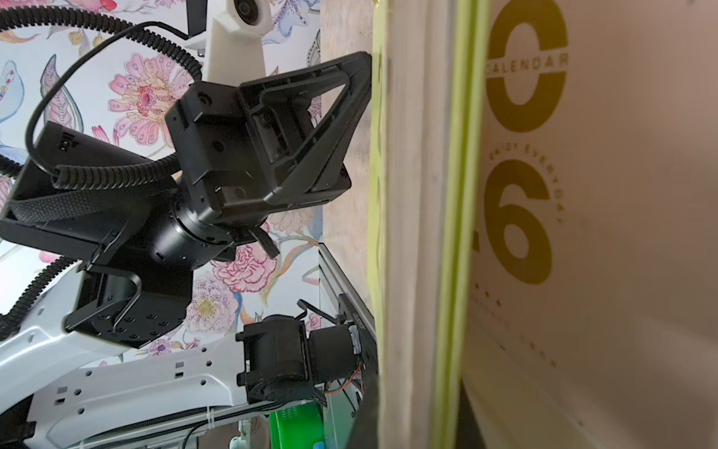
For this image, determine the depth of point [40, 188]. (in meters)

0.217 m

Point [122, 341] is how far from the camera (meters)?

0.314 m

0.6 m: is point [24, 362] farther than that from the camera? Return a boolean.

false

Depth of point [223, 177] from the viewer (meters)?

0.212 m

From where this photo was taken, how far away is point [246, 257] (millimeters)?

813 mm

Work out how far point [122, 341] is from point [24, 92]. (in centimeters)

56.2 cm

